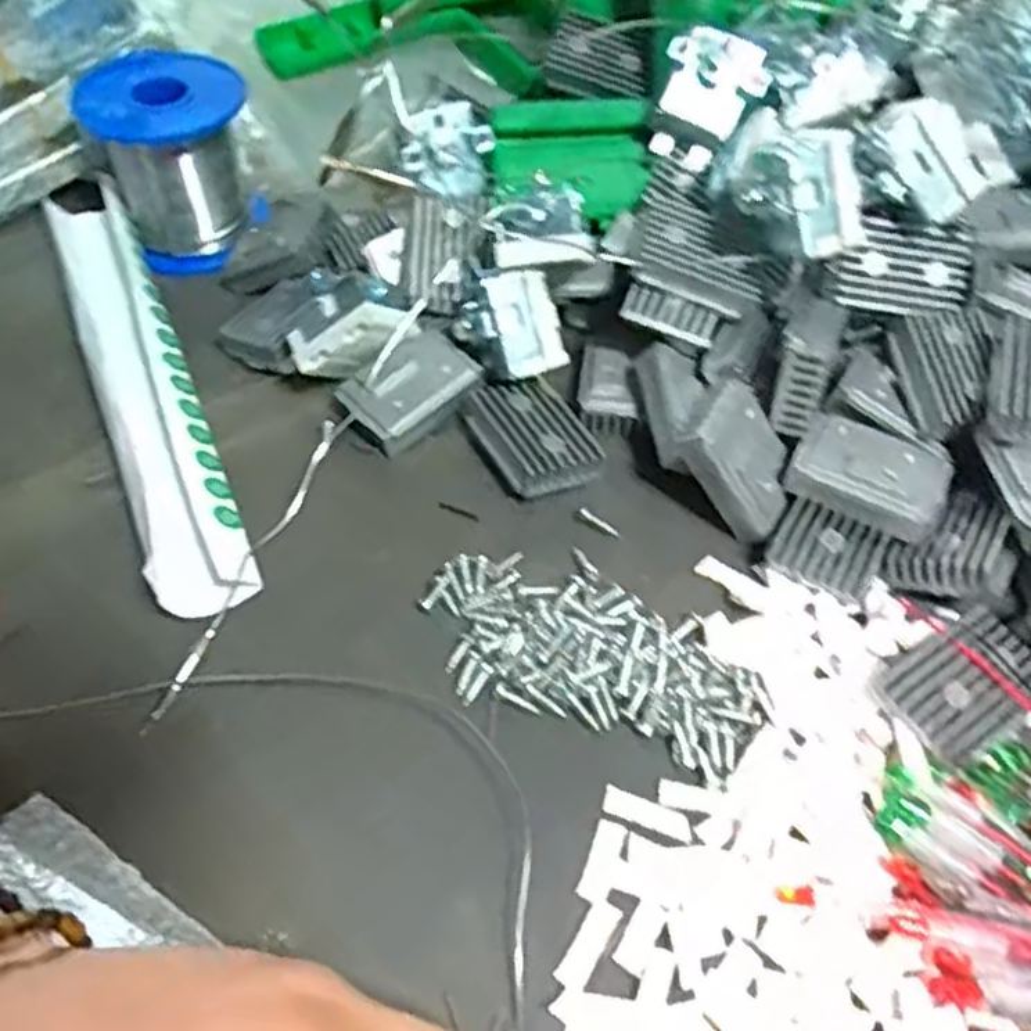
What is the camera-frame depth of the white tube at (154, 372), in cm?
35.6
